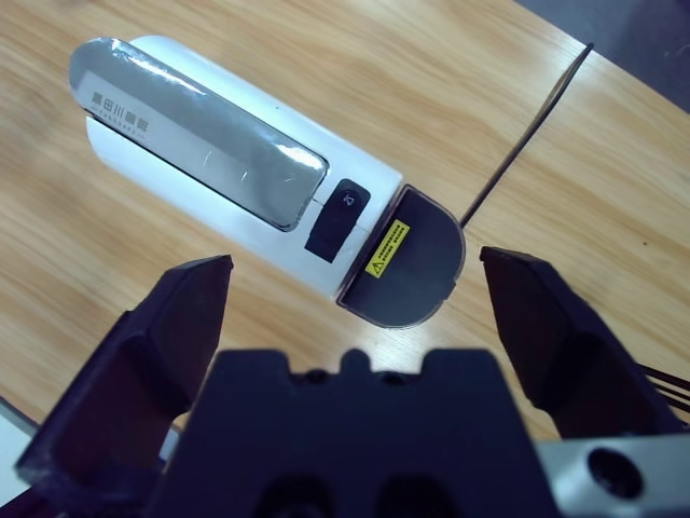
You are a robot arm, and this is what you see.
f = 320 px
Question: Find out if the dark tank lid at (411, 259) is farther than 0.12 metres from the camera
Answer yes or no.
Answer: yes

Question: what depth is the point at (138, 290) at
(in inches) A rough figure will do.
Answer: roughly 16 inches

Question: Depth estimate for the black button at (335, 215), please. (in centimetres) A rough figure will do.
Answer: roughly 19 centimetres

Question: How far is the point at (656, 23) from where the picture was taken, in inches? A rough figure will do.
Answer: roughly 44 inches

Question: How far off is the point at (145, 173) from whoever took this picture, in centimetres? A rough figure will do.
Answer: roughly 21 centimetres

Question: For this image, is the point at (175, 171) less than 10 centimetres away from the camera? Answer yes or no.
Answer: no

